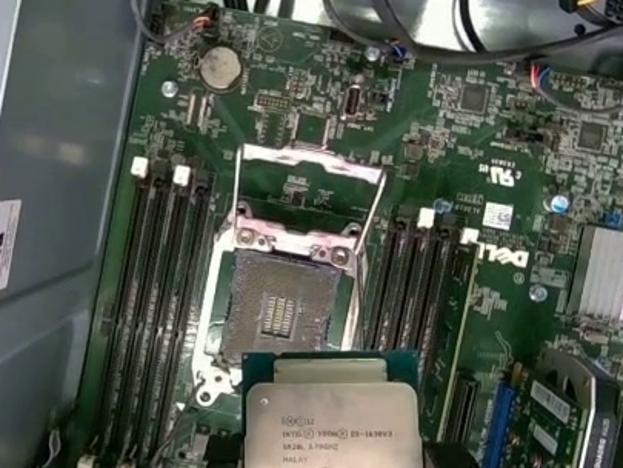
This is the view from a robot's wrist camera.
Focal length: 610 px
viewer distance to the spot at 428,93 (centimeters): 29.5
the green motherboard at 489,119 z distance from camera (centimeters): 29.7
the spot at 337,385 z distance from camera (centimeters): 15.1
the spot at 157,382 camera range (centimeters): 30.4
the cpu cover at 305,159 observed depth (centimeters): 29.6
